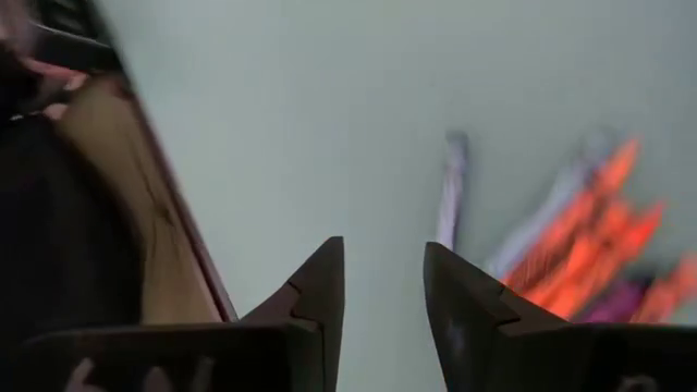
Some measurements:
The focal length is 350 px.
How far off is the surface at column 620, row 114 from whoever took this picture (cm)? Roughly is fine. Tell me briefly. Depth: 13 cm.
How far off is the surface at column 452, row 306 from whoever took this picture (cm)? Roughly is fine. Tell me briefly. Depth: 8 cm.
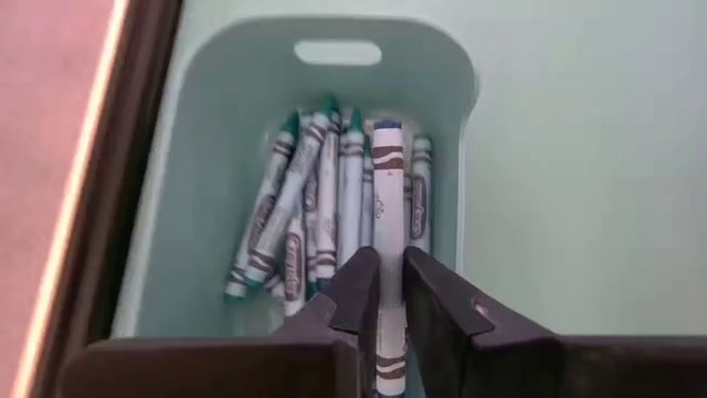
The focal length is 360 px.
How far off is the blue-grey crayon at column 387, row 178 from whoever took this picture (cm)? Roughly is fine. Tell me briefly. Depth: 11 cm.
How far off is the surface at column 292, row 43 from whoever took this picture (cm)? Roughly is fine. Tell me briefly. Depth: 13 cm.
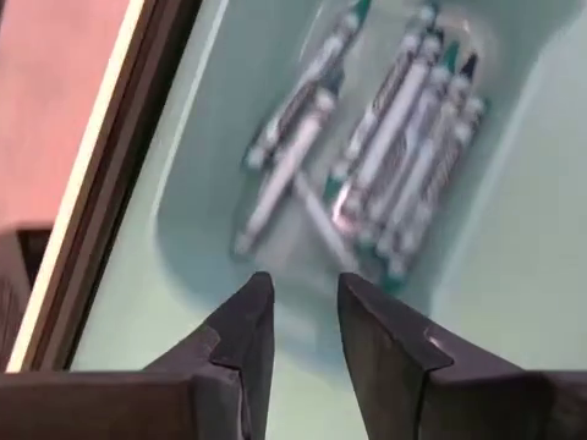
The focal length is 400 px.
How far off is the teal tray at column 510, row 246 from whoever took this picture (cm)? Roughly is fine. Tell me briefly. Depth: 18 cm.
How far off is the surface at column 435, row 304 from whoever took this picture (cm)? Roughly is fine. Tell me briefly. Depth: 18 cm.
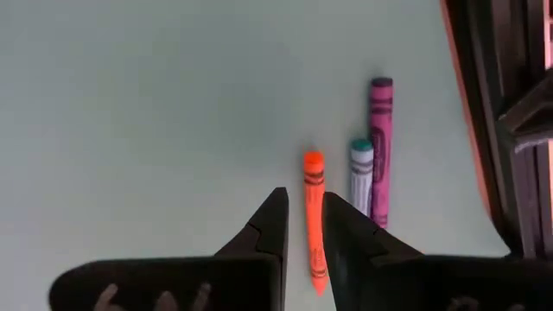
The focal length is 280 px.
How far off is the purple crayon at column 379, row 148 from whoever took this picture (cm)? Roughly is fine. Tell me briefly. Depth: 14 cm.
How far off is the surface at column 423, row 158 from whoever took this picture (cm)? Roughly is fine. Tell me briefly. Depth: 16 cm.
